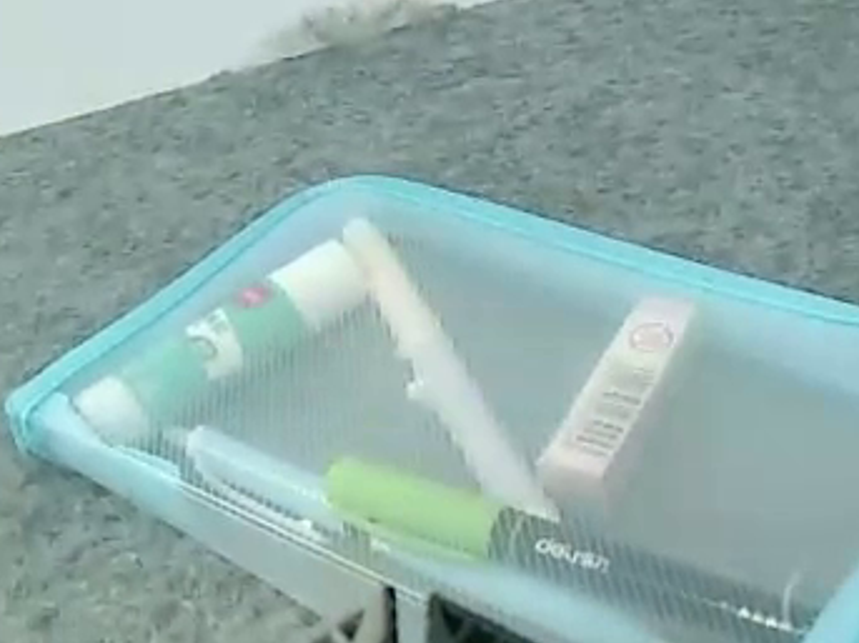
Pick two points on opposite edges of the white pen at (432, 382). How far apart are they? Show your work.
Real span ≈ 1.8 cm
Opposite edges: (409, 397), (465, 362)
Span in the image = √((465 - 409)² + (397 - 362)²) = 66 px
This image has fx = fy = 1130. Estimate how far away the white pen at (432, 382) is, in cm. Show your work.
Distance from the camera = focal length × real span / span in the image = 1130 × 1.8 / 66 = 30.8 cm
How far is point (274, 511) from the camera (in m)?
0.277
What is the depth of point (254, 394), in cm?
30.3
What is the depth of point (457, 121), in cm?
39.1
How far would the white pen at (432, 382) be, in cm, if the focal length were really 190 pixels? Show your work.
Distance from the camera = focal length × real span / span in the image = 190 × 1.8 / 66 = 5.2 cm
